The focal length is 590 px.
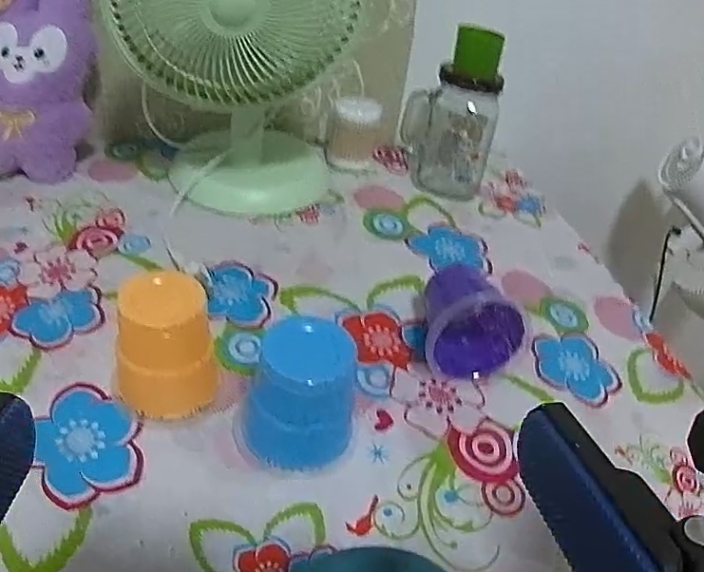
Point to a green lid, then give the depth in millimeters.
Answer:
(479, 51), 561 millimeters

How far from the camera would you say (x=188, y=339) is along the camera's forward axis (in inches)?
12.67

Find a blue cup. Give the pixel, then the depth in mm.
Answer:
(300, 390), 299 mm

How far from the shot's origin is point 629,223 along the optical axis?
37.72 inches

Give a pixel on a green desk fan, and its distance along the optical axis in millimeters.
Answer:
(240, 24), 405 millimeters

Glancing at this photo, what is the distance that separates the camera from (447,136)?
0.61 metres

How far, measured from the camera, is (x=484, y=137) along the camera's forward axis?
610 mm

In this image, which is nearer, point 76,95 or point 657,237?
point 76,95

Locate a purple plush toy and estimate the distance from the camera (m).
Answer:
(31, 75), 0.489 m

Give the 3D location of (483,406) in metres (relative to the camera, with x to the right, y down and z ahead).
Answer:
(0.095, 0.086, 0.406)

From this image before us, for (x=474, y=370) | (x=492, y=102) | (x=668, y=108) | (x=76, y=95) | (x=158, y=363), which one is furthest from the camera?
(x=668, y=108)

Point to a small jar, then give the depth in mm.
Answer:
[354, 135], 643 mm

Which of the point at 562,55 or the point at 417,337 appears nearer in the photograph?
the point at 417,337

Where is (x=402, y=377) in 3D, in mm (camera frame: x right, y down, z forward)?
(37, 66, 417)

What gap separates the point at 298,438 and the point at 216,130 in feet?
1.54

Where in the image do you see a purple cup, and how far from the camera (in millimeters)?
(471, 333), 447 millimeters

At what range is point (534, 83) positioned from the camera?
74.5cm

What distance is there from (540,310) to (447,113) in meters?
0.23

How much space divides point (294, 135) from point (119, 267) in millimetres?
322

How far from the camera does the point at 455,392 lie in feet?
1.36

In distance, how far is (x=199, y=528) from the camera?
0.30m

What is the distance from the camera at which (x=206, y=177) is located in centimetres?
56.2

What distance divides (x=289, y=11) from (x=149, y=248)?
235 mm
